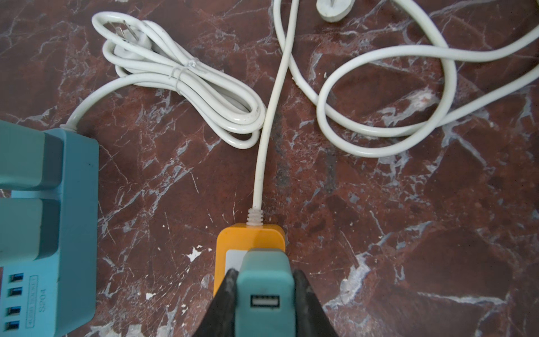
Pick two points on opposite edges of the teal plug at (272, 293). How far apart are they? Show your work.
Real size ≈ 2.4 cm
Edge pixels: (237, 293), (294, 293)
Size in the image = 294 − 237 = 57 px
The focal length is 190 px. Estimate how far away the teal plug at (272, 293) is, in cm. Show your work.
Depth = focal length × real size ÷ size in the image = 190 × 2.4 ÷ 57 = 8.0 cm
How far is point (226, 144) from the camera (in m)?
0.182
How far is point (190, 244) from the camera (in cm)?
16.9
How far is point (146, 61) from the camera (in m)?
0.176
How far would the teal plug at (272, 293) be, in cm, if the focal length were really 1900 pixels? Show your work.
Depth = focal length × real size ÷ size in the image = 1900 × 2.4 ÷ 57 = 80.0 cm
